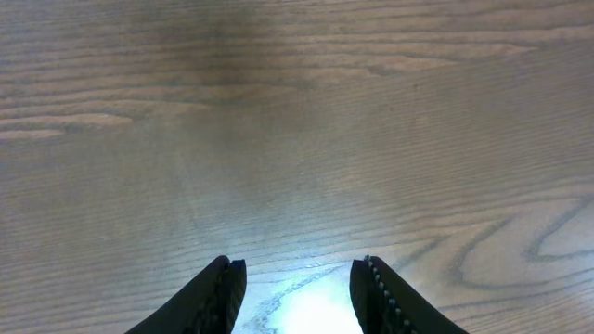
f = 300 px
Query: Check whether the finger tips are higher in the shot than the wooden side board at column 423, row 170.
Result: no
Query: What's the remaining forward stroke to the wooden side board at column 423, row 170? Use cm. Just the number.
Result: 22
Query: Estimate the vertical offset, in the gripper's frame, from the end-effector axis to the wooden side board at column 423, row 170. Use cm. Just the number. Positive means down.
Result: 7
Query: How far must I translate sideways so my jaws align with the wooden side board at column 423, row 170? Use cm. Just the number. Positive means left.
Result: -13
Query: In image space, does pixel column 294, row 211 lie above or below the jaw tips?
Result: above
